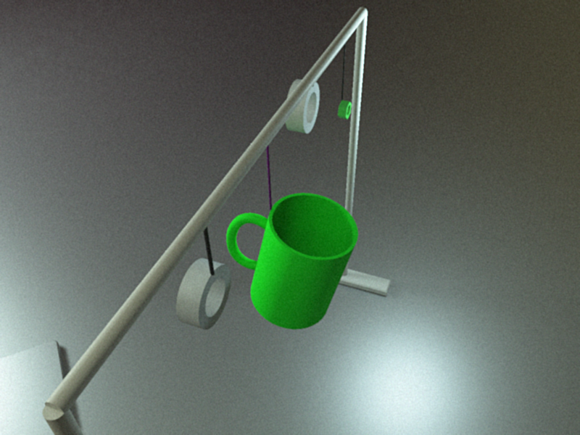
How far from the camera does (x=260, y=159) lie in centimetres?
123.8

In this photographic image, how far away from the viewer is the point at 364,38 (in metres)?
0.667

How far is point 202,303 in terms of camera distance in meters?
0.404

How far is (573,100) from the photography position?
1.415m

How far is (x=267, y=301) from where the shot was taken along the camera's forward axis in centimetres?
52.8

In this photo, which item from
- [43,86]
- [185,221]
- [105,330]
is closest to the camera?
[105,330]

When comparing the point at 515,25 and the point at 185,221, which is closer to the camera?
the point at 185,221

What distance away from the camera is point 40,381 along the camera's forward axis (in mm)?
797

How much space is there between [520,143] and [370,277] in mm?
582

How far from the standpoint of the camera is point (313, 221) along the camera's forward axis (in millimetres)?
548

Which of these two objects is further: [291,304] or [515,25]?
[515,25]

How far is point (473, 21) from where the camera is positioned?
1.825 meters

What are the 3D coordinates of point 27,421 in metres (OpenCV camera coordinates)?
(-0.363, 0.282, 0.750)

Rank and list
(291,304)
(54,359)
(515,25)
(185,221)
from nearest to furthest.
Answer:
1. (291,304)
2. (54,359)
3. (185,221)
4. (515,25)

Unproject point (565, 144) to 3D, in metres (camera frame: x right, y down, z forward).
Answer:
(0.638, -0.169, 1.261)

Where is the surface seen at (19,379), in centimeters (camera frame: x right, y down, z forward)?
(-39.9, 23.9, 80.1)

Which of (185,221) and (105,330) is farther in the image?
(185,221)

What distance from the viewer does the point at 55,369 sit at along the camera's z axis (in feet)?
2.666

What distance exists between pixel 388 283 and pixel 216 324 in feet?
0.979

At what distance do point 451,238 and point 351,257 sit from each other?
0.198m

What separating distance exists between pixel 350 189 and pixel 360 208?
0.939 feet

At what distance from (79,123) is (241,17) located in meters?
0.778

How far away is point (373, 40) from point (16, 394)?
1403mm
